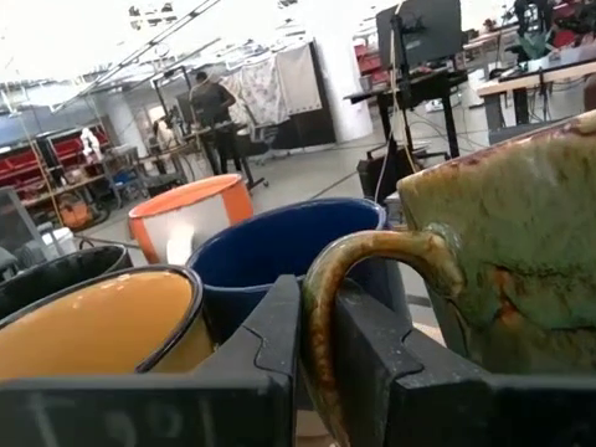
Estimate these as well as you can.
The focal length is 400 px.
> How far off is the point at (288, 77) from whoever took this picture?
About 176.6 inches
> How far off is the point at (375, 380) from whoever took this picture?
About 2.7 inches
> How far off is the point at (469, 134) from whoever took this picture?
About 105.0 inches
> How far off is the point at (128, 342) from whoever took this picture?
About 7.1 inches
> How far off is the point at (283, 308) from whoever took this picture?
About 3.3 inches
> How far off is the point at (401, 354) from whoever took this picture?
About 2.6 inches
